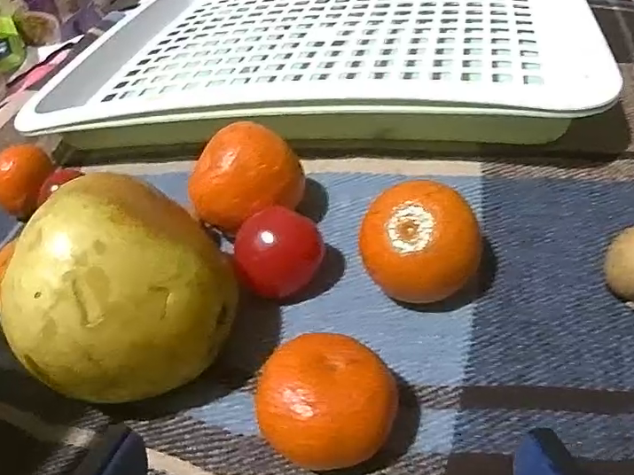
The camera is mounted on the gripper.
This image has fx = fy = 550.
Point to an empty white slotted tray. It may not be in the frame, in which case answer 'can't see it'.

(588, 85)

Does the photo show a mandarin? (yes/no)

yes

